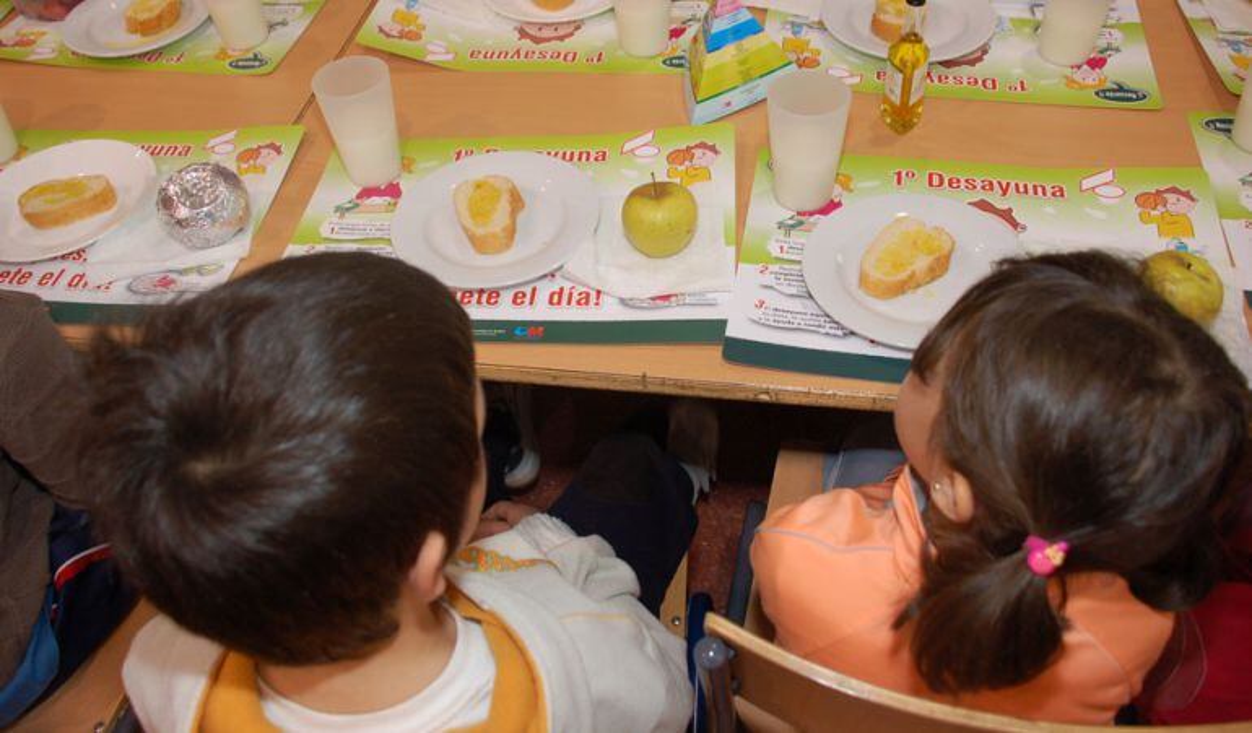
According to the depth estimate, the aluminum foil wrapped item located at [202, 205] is 110.3 cm from the camera.
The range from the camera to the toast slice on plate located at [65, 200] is 115.3 cm.
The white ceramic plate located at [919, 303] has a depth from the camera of 103.0 cm.
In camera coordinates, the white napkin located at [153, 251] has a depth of 113.0 cm.
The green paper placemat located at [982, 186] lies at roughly 111.5 cm from the camera.
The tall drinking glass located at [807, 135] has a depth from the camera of 105.8 cm.
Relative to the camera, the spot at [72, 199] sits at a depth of 115.4 cm.
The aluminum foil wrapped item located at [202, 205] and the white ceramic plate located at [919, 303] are 60.2 cm apart.
